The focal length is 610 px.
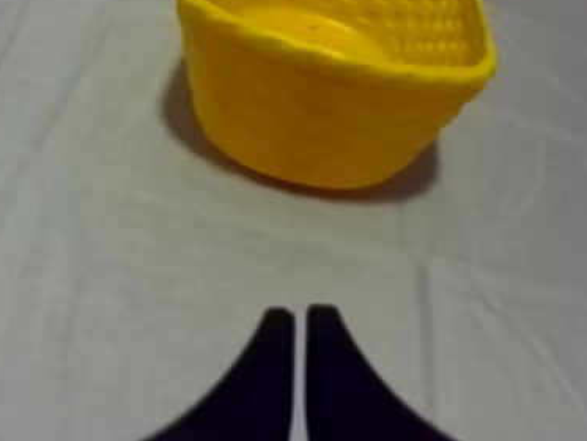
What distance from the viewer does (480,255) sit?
0.365 metres

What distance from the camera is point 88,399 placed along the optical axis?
250 mm

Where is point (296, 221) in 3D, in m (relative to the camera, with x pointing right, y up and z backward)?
(0.002, 0.000, -0.345)

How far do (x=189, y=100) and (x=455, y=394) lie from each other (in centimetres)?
23.9

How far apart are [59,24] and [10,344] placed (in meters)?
0.247

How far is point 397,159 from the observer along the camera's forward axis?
1.140 feet

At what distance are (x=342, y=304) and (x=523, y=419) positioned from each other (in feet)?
0.382

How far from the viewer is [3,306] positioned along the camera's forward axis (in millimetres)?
264

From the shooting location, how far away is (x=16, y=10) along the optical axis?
0.399 meters

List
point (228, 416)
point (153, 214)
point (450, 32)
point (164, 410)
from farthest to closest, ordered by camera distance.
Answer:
point (450, 32) → point (153, 214) → point (164, 410) → point (228, 416)

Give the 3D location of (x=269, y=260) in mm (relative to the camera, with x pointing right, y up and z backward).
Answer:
(-12, -21, -323)

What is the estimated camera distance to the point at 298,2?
1.521ft

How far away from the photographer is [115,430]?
0.244 metres

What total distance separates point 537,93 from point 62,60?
39.5 centimetres

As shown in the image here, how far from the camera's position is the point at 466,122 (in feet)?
1.475

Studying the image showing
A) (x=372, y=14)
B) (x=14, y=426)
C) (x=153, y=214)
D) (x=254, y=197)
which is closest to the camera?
(x=14, y=426)

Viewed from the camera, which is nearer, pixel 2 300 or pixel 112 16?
pixel 2 300

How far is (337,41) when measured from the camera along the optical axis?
45.8cm

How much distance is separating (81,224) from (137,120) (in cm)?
8.6

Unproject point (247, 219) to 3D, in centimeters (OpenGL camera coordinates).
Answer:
(-2.5, 0.0, -33.5)

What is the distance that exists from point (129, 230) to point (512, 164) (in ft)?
0.915

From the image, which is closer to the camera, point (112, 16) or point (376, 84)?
point (376, 84)

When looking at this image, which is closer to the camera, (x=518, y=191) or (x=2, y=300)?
(x=2, y=300)
